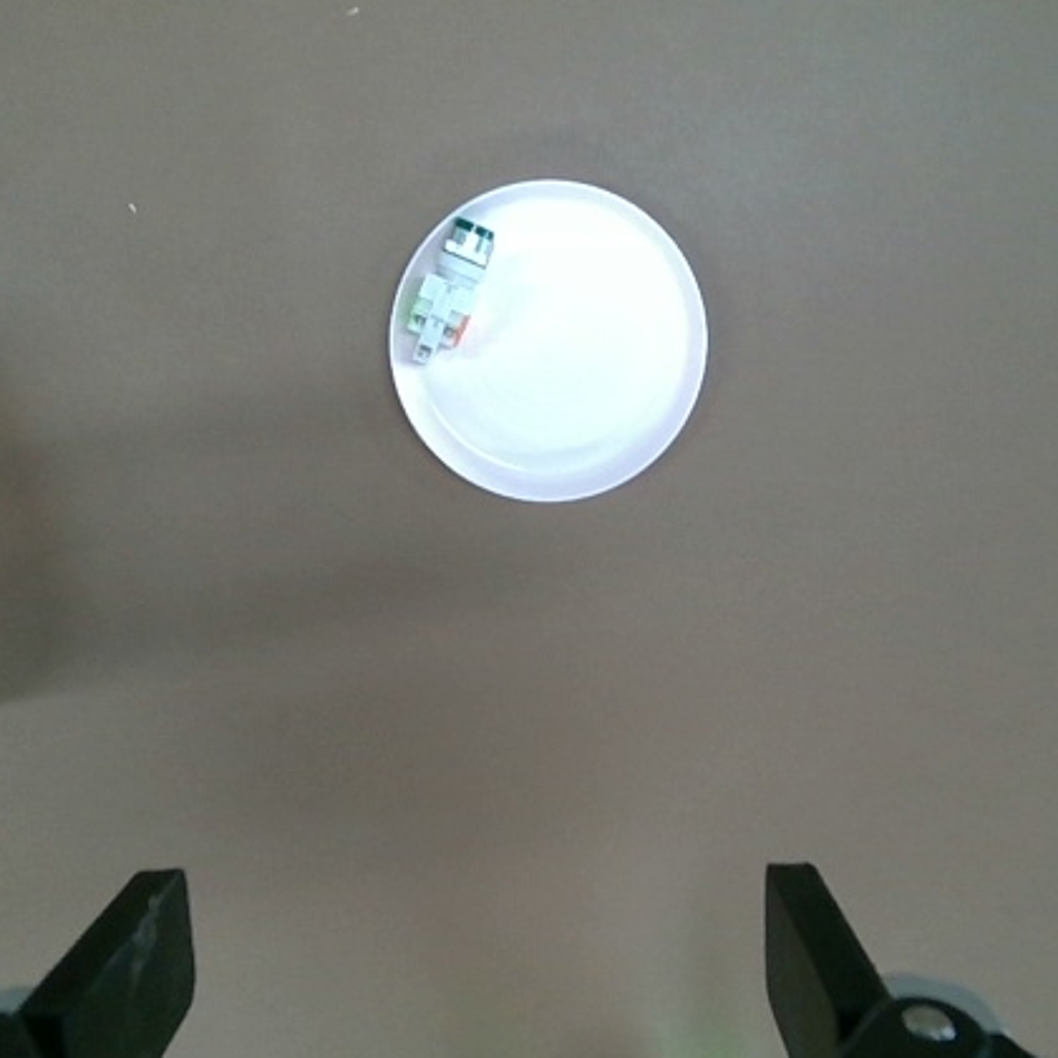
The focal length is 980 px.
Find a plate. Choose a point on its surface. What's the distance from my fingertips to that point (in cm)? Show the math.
Where the fingertips would meet: at (478, 885), depth ≈ 16.4 cm
Plate: at (568, 389), depth ≈ 58.7 cm
Ahead = object depth - fingertip depth = 58.7 - 16.4 = 42.3 cm
Right of the fingertips ≈ 2.6 cm
Down from the fingertips ≈ -14.4 cm
Total distance = √(ahead² + right² + down²) = √(42.3² + 2.6² + (-14.4)²) = 44.8 cm
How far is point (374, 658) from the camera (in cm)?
63.1
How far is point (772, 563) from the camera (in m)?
0.620
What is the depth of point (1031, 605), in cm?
63.0
